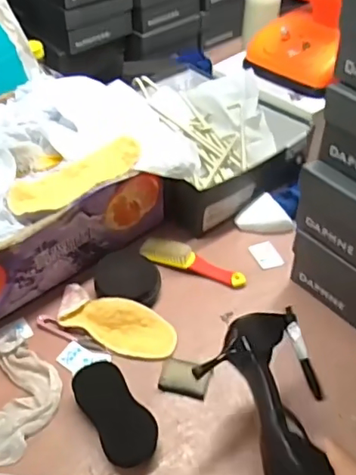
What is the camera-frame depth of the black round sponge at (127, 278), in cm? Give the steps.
Edge pixels: (92, 278), (160, 278)
Physical size across the line of sight: about 9.7 cm
Size in pixels = 160 - 92 = 68 px
Focal length: about 540 px
Distance from the camera = focal length * physical size / size in pixels = 540 * 9.7 / 68 = 77.0 cm
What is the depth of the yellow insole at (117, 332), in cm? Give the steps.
Edge pixels: (79, 308), (172, 354)
Physical size across the line of sight: about 13.9 cm
Size in pixels = sqrt((172 - 79)^2 + (354 - 308)^2) = 104 px
Distance from the camera = focal length * physical size / size in pixels = 540 * 13.9 / 104 = 72.2 cm
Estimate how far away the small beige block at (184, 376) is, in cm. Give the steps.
Edge pixels: (160, 372), (209, 384)
Physical size across the line of sight: about 6.2 cm
Size in pixels = sqrt((209 - 160)^2 + (384 - 372)^2) = 50 px
Distance from the camera = focal length * physical size / size in pixels = 540 * 6.2 / 50 = 67.0 cm
